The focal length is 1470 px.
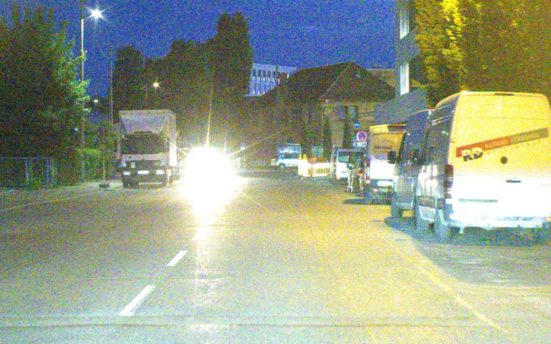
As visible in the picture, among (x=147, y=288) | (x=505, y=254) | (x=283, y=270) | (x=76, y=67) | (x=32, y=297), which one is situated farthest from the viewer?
(x=76, y=67)

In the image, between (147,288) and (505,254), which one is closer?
(147,288)

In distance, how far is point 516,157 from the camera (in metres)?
24.6

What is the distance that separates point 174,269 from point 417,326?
21.3 ft

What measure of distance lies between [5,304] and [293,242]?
10273 millimetres

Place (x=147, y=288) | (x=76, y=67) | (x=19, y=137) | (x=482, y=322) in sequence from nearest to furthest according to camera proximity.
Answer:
(x=482, y=322) → (x=147, y=288) → (x=19, y=137) → (x=76, y=67)

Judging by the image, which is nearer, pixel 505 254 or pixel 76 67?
pixel 505 254

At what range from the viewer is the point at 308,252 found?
2242 cm

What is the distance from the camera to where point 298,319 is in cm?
1334

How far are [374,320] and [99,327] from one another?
8.27 ft

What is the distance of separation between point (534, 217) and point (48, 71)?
175ft

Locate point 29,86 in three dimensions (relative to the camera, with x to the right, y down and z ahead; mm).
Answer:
(-12457, -4325, 74474)

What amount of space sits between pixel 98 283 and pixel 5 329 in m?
4.33

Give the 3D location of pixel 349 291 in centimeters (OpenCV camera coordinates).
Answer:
(82, 130, 1616)

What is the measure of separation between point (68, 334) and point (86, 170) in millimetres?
65845

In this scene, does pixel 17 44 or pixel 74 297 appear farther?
pixel 17 44

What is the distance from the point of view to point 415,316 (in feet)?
45.1

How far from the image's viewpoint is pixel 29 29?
77.0 meters

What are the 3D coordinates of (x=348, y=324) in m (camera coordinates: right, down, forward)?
(0.64, 1.34, 12.95)

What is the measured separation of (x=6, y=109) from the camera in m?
75.0

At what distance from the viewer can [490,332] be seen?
40.8 ft

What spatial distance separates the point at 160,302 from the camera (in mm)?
14710

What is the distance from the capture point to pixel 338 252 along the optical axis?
22402mm
